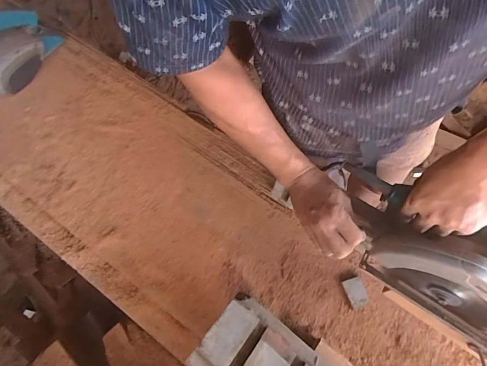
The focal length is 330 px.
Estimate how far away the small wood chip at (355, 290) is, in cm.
60.4
